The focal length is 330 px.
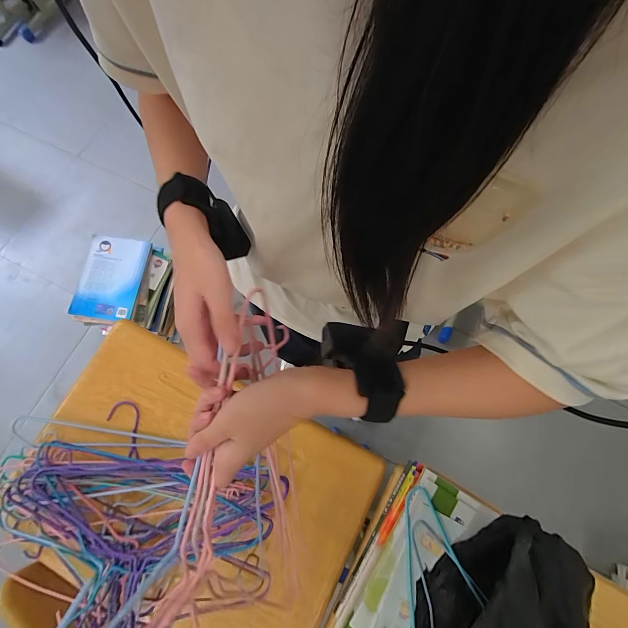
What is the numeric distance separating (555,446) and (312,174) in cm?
145.1

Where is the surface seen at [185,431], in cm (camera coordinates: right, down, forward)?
(-22.5, 20.5, 57.5)

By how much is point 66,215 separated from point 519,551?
1963 mm

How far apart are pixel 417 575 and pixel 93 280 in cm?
121.0

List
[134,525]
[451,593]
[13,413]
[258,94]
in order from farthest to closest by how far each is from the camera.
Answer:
[13,413] → [134,525] → [451,593] → [258,94]

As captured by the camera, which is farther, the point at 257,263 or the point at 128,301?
the point at 128,301

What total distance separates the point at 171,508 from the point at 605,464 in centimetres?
147.3

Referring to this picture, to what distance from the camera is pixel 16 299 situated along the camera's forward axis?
56.10 inches

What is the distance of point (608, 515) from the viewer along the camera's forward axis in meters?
1.146

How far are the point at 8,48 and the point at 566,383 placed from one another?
2990 millimetres

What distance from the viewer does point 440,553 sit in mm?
486

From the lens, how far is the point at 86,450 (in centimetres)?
53.9

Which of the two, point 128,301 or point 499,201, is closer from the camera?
point 499,201

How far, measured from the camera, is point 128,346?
2.094 ft

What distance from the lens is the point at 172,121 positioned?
337 mm

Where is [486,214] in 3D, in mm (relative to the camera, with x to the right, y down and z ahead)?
(109, -63, 209)

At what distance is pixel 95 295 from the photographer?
1.109 meters

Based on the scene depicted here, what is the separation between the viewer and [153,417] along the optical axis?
0.596 metres

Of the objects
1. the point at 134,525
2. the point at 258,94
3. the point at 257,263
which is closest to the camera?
the point at 258,94

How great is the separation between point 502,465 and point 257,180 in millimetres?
1364

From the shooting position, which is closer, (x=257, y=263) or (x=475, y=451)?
(x=257, y=263)

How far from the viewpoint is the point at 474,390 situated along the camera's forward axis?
0.860 feet

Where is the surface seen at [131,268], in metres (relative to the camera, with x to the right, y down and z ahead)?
(-0.628, -0.155, 1.134)
